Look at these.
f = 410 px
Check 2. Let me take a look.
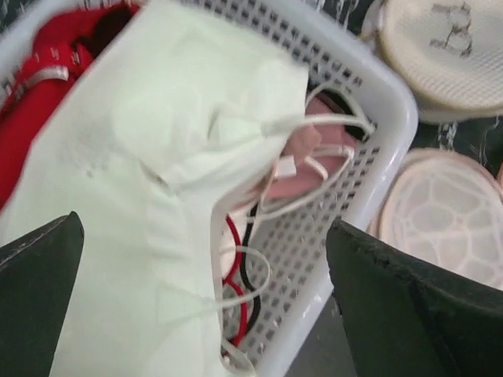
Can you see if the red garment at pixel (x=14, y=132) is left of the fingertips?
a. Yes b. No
a
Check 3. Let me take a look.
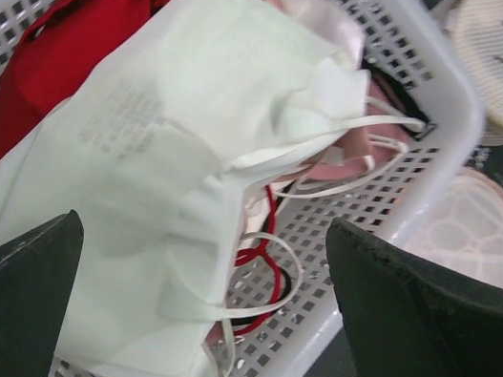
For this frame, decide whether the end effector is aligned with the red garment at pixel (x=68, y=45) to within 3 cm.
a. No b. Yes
a
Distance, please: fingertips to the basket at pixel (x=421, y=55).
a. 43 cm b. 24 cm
b
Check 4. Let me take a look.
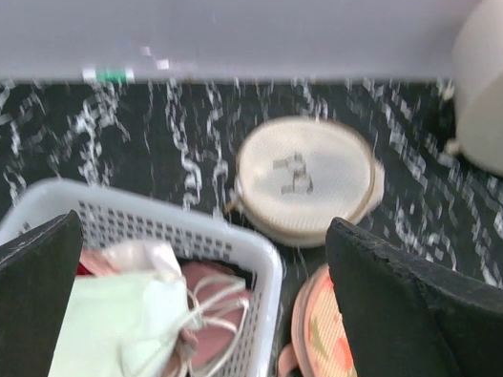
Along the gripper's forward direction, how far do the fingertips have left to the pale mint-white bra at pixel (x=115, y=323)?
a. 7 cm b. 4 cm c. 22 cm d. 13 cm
b
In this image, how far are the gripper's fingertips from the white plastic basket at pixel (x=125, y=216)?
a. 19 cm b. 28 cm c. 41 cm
b
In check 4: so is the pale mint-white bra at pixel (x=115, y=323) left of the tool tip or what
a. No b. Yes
b
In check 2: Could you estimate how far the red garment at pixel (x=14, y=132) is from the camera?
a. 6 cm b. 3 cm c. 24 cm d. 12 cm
c
